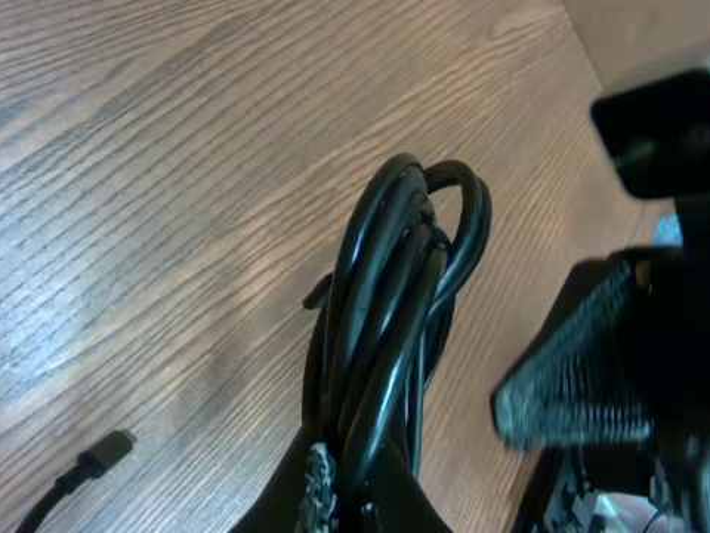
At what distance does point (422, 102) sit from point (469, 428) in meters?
0.313

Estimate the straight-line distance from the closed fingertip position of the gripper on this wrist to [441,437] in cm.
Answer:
33.9

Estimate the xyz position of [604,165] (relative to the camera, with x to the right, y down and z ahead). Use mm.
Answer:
(383, -155, 734)

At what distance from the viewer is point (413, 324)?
0.283 ft

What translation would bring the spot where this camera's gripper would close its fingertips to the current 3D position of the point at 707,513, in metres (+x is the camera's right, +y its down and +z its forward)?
(0.072, 0.016, 0.000)

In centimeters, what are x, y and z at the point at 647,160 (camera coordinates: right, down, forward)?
(9.0, -3.3, 14.7)

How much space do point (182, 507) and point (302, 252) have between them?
178 millimetres

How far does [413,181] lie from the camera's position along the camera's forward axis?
0.351ft

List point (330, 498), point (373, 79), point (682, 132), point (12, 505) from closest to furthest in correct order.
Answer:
point (330, 498), point (682, 132), point (12, 505), point (373, 79)

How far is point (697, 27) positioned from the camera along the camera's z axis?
686 mm

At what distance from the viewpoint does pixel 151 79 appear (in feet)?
0.998

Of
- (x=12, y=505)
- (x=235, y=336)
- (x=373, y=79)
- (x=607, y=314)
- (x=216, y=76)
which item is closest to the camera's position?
(x=607, y=314)

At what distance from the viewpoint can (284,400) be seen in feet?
1.052

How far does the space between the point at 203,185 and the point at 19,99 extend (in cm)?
10.6

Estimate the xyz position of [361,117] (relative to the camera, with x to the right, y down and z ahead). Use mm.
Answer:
(6, -129, 418)

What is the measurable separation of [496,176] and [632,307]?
1.278 ft

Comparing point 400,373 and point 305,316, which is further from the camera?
point 305,316

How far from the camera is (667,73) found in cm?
13.4

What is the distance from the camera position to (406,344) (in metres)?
0.084

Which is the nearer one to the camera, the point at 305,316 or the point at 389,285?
the point at 389,285

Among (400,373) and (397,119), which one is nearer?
(400,373)

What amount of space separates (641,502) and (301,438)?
459 mm

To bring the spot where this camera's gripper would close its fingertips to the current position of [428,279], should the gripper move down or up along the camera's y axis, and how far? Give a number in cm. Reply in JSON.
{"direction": "up", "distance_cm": 3.1}

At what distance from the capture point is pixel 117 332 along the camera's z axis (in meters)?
0.264

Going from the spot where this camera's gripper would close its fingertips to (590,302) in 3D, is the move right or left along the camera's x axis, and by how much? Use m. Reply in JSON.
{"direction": "right", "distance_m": 0.081}

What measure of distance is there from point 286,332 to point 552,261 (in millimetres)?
382

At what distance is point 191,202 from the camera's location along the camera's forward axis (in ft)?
1.004
